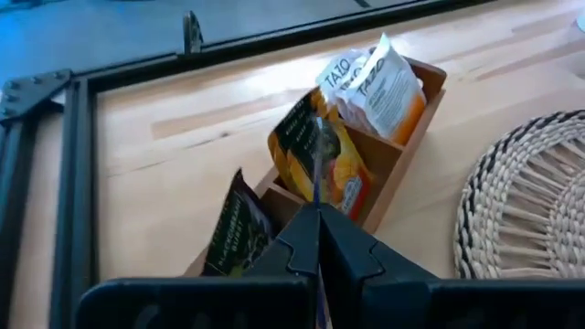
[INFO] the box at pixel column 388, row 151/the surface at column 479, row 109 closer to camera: The box at pixel column 388, row 151.
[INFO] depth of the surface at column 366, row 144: 22 centimetres.
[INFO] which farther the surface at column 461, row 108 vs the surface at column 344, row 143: The surface at column 461, row 108.
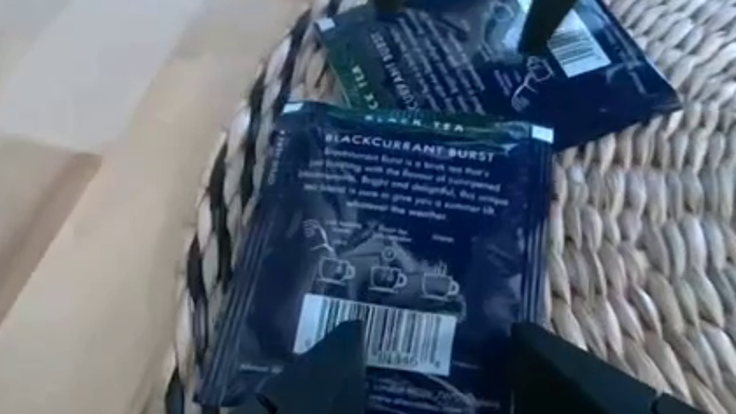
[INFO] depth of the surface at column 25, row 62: 16 centimetres.
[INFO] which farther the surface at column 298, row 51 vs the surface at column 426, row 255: The surface at column 298, row 51.
